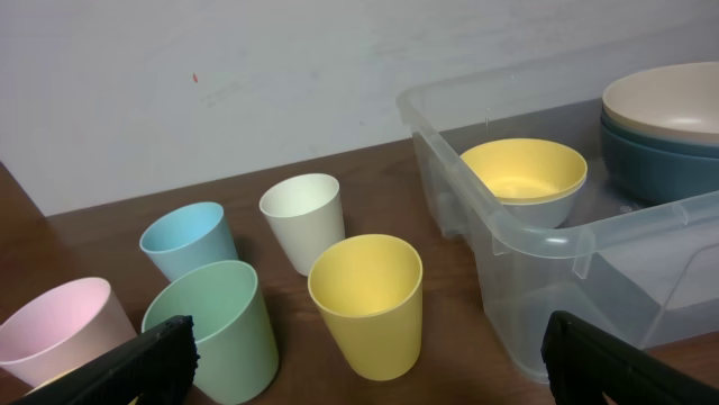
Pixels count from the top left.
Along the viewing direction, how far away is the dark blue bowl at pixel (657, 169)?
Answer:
30.9 centimeters
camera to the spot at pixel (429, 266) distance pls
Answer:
34.7 centimeters
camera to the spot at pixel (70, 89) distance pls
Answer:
52.6 centimeters
